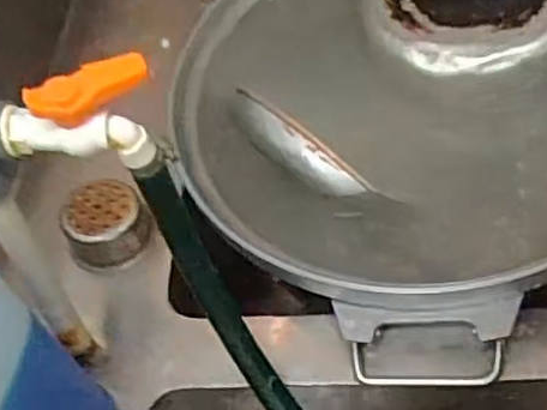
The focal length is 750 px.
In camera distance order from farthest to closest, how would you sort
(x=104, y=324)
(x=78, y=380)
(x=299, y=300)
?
1. (x=104, y=324)
2. (x=299, y=300)
3. (x=78, y=380)

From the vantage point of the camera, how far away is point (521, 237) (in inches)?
22.39

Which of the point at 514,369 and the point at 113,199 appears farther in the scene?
the point at 113,199

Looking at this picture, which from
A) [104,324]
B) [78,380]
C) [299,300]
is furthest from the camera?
[104,324]

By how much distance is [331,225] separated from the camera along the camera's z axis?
597 millimetres

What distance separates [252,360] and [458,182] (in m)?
0.23

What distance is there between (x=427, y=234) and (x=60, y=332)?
0.940ft

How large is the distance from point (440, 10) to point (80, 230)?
14.60 inches

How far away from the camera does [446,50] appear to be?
2.124 feet

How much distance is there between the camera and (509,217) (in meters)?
0.58

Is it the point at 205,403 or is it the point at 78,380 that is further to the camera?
the point at 205,403

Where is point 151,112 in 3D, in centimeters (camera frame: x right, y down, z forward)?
(-12.1, -9.4, 79.1)

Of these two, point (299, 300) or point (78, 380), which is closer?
point (78, 380)

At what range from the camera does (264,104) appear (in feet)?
2.12

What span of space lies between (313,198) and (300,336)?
0.11 metres

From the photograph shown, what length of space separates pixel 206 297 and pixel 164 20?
1.612 ft

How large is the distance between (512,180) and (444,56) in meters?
0.13

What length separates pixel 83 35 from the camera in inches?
34.31

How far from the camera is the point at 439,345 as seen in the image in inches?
21.86

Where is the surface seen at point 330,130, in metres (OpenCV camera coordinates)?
(0.054, -0.068, 0.688)

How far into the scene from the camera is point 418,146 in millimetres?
649

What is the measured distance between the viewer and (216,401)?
59.3 cm

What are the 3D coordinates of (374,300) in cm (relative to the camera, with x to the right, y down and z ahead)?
(7.6, 7.1, 54.5)
